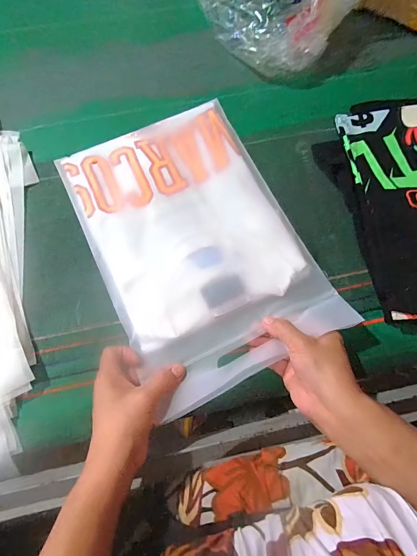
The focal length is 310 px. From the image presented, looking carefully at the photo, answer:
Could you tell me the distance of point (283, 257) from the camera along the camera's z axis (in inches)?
14.85

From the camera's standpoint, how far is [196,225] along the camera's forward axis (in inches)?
15.31

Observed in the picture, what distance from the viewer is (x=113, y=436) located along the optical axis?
0.28 meters

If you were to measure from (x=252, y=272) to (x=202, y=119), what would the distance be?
0.23m

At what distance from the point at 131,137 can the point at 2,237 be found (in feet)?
0.70

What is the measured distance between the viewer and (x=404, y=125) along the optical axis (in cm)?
39.3

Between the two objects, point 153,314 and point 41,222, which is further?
point 41,222

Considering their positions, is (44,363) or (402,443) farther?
(44,363)

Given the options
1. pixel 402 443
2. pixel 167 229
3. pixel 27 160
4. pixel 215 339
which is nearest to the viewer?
pixel 402 443

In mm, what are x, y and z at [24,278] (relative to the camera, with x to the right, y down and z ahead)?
(-230, 1, 391)

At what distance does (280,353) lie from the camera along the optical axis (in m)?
0.32

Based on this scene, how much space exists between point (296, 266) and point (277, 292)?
3.9 centimetres

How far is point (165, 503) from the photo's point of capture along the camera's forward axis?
0.34 metres

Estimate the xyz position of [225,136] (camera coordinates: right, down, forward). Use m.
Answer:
(0.024, -0.195, 0.428)

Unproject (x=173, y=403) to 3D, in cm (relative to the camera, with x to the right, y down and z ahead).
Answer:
(-3.5, 12.8, 31.8)

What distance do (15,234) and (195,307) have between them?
0.26 meters

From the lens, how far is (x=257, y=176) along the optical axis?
0.41 m

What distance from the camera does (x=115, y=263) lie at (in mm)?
378

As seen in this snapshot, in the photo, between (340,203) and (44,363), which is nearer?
(44,363)

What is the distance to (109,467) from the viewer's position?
267mm

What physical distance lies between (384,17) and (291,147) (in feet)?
0.90

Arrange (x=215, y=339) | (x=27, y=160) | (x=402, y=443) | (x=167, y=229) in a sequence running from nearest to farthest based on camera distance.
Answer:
(x=402, y=443) → (x=215, y=339) → (x=167, y=229) → (x=27, y=160)

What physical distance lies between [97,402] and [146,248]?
0.18 metres
